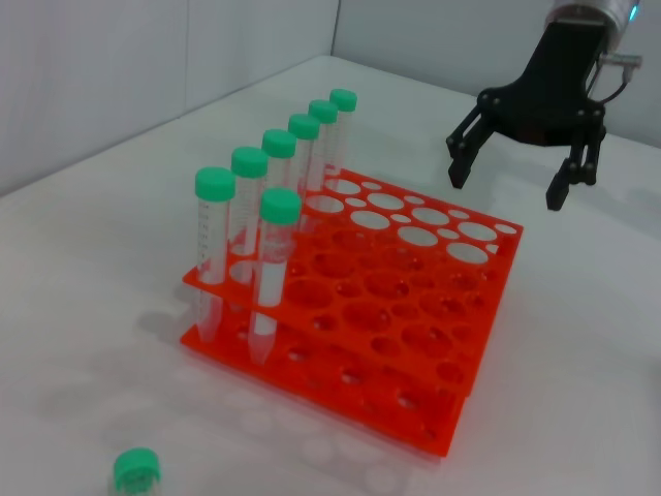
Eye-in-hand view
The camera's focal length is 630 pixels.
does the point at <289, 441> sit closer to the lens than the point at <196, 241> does yes
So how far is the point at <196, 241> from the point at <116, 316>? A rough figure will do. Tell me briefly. It comes to 103 millimetres.
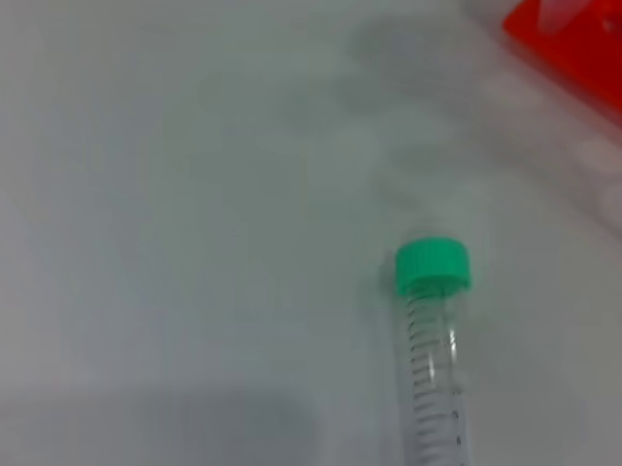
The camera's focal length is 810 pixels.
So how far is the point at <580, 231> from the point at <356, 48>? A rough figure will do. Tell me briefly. It comes to 91 millimetres.
